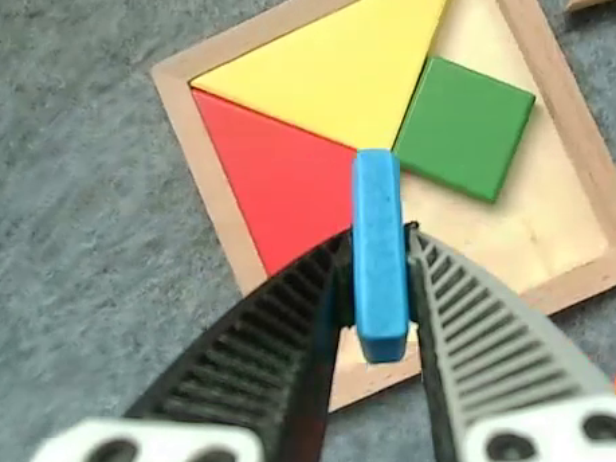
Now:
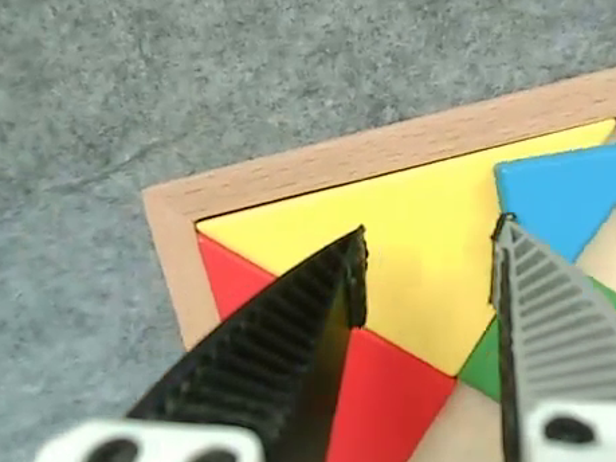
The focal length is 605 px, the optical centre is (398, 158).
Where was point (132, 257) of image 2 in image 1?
[150, 130]
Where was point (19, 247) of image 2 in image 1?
[71, 138]
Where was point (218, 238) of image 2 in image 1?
[207, 88]
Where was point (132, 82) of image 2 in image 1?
[137, 7]
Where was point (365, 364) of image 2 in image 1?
[322, 160]
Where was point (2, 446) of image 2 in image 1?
[68, 296]
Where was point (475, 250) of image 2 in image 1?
[384, 62]
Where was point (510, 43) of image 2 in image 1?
out of view
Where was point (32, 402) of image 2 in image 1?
[89, 254]
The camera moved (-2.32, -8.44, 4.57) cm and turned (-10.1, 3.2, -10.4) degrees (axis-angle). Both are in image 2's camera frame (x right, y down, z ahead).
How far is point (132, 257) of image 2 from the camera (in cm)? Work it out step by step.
In image 1: (150, 130)
Lens distortion: small
Corrected for the turn = (150, 130) rotated by (10.1, -3.2, 10.4) degrees = (121, -31)
Parallax in y = -31 - 257 = -288 px
Pixels from centre = -31 - 158 = -189 px
Depth = (focal length · move down - pixels from centre · move ahead) / parallax = (605 · (-8.44) - (-189) · 4.57) / (-288) = (-5106.2 - (-863.73)) / (-288) = -4242.47 / (-288) = 14.7 cm
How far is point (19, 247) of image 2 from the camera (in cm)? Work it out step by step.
In image 1: (71, 138)
Lens distortion: small
Corrected for the turn = (71, 138) rotated by (10.1, -3.2, 10.4) degrees = (35, -39)
Parallax in y = -39 - 247 = -286 px
Pixels from centre = -39 - 158 = -197 px
Depth = (focal length · move down - pixels from centre · move ahead) / parallax = (605 · (-8.44) - (-197) · 4.57) / (-286) = (-5106.2 - (-900.29)) / (-286) = -4205.91 / (-286) = 14.7 cm
